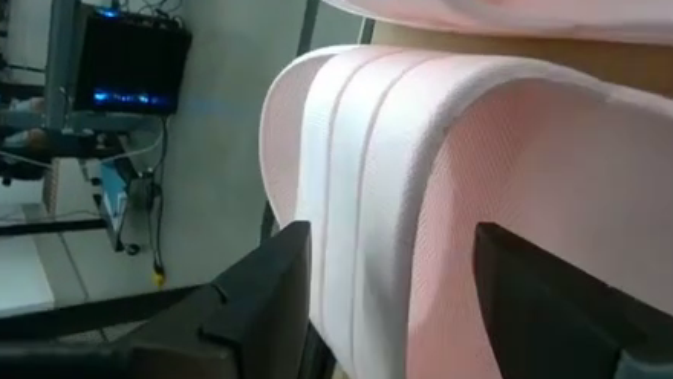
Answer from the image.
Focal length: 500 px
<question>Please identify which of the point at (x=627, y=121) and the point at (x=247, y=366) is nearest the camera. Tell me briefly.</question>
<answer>The point at (x=247, y=366) is in front.</answer>
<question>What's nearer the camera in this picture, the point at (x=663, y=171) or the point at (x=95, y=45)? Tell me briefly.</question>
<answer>Should be the point at (x=663, y=171).</answer>
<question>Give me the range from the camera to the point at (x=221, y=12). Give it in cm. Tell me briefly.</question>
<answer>Depth: 191.9 cm.</answer>
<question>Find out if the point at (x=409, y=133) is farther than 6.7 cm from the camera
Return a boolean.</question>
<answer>true</answer>
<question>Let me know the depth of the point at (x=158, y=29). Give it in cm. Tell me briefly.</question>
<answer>209.5 cm, roughly.</answer>
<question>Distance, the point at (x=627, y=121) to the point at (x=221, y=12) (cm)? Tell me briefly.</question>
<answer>The distance is about 198.9 cm.</answer>
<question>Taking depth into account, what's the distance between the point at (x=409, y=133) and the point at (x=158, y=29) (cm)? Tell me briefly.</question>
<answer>224.0 cm or so.</answer>
